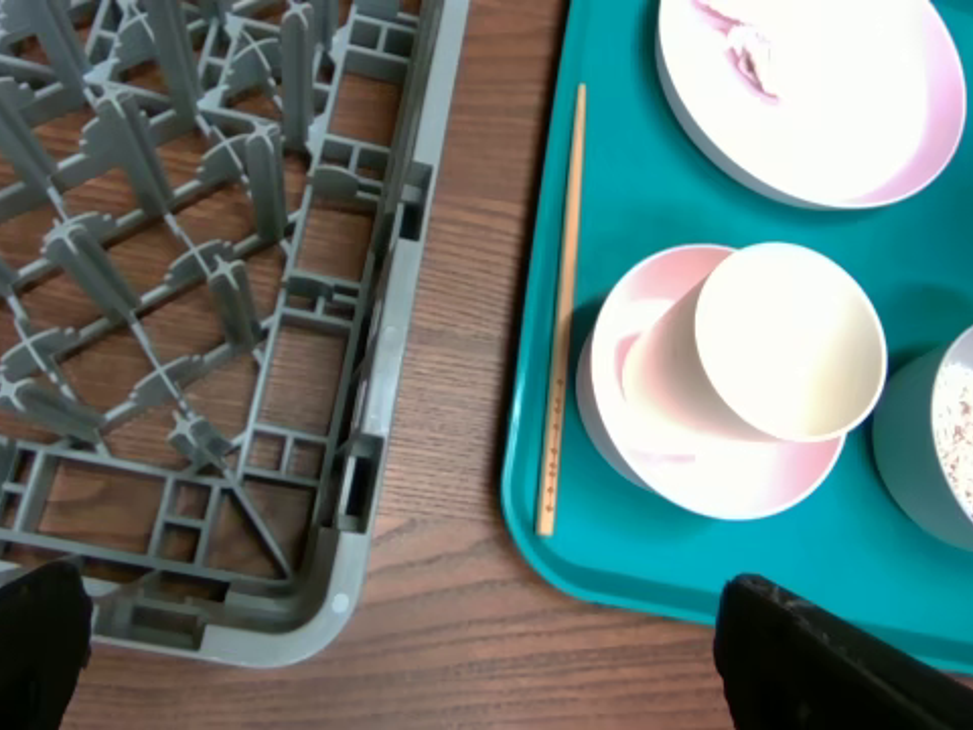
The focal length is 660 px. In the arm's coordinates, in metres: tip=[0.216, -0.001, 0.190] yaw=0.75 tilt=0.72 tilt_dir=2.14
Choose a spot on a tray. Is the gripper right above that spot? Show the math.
Tray: pixel (945, 254)
Going straight down, the gripper lands at: (347, 566)
Offset right in the picture ~ 0.343 m
Offset up in the picture ~ 0.166 m
Picture right, in the arm's axes = (cos(yaw), sin(yaw)) = (cos(0.75), sin(0.75)) = (0.732, 0.682)
Picture up, in the arm's axes = (-sin(yaw), cos(yaw)) = (-0.682, 0.732)
Move = offset right * picture right + offset up * picture up = 0.343 * (0.732, 0.682) + 0.166 * (-0.682, 0.732) = (0.138, 0.355) m
New position = tip + move = (0.216, -0.001) + (0.138, 0.355) = (0.354, 0.354) m
Length of the move = sqrt(0.138**2 + 0.355**2) = 0.381 m
Lined up (within 0.02 m)? 0.381 >= 0.02, so no
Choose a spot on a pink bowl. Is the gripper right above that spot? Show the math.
Pink bowl: pixel (838, 144)
Going straight down, the gripper lands at: (347, 566)
Offset right in the picture ~ 0.279 m
Offset up in the picture ~ 0.226 m
Picture right, in the arm's axes = (cos(yaw), sin(yaw)) = (cos(0.75), sin(0.75)) = (0.732, 0.682)
Picture up, in the arm's axes = (-sin(yaw), cos(yaw)) = (-0.682, 0.732)
Move = offset right * picture right + offset up * picture up = 0.279 * (0.732, 0.682) + 0.226 * (-0.682, 0.732) = (0.050, 0.356) m
New position = tip + move = (0.216, -0.001) + (0.050, 0.356) = (0.266, 0.355) m
Length of the move = sqrt(0.050**2 + 0.356**2) = 0.359 m
Lined up (within 0.02 m)? 0.359 >= 0.02, so no
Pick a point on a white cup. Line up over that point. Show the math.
White cup: pixel (757, 363)
Going straight down, the gripper lands at: (347, 566)
Offset right in the picture ~ 0.147 m
Offset up in the picture ~ 0.070 m
Picture right, in the arm's axes = (cos(yaw), sin(yaw)) = (cos(0.75), sin(0.75)) = (0.732, 0.682)
Picture up, in the arm's axes = (-sin(yaw), cos(yaw)) = (-0.682, 0.732)
Move = offset right * picture right + offset up * picture up = 0.147 * (0.732, 0.682) + 0.070 * (-0.682, 0.732) = (0.060, 0.151) m
New position = tip + move = (0.216, -0.001) + (0.060, 0.151) = (0.276, 0.150) m
Length of the move = sqrt(0.060**2 + 0.151**2) = 0.162 m
Lined up to begin with (within 0.02 m)? 0.162 >= 0.02, so no
